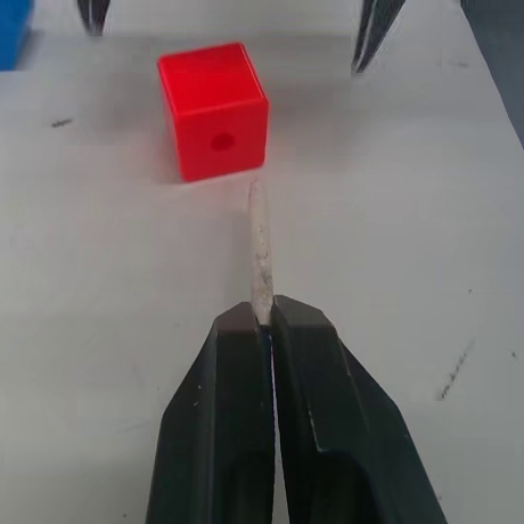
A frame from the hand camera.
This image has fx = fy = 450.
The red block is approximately 2.9 centimetres in width.
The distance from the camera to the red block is 12.8 centimetres.
